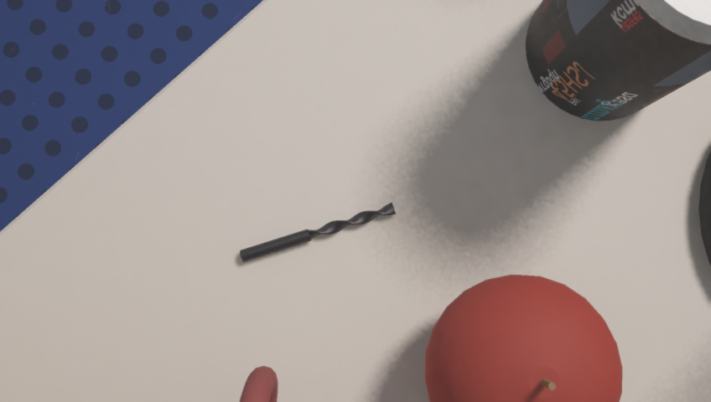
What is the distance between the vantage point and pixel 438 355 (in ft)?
0.962

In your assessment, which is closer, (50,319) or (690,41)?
(690,41)

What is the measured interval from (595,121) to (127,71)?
3.218 feet

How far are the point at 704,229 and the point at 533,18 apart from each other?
0.390 feet

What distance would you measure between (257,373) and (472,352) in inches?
3.00

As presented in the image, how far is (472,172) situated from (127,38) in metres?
0.979

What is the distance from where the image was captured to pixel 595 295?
346 millimetres

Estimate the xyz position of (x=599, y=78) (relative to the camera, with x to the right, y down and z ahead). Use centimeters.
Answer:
(9.2, -4.6, 29.6)

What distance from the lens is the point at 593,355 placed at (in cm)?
27.9

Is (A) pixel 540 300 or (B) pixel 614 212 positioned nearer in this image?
(A) pixel 540 300

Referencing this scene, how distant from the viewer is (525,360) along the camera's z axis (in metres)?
0.275

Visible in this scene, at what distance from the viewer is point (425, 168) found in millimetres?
350

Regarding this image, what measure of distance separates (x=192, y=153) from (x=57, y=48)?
965 millimetres

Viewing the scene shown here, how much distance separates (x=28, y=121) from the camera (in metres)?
1.194

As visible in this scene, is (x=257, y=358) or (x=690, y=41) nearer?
(x=690, y=41)

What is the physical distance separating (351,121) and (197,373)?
12.9cm

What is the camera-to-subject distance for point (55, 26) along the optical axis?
121.0cm

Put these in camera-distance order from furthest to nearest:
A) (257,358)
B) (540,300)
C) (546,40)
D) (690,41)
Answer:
(257,358)
(546,40)
(540,300)
(690,41)

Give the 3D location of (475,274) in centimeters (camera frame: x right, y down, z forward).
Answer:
(5.3, 3.2, 34.5)

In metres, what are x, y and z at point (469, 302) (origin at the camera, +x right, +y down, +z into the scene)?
(0.043, 0.038, 0.296)

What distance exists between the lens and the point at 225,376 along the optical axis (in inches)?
13.33

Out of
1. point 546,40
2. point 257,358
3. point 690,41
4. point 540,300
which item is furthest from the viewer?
point 257,358

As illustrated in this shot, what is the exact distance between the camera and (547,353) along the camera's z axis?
0.275 metres
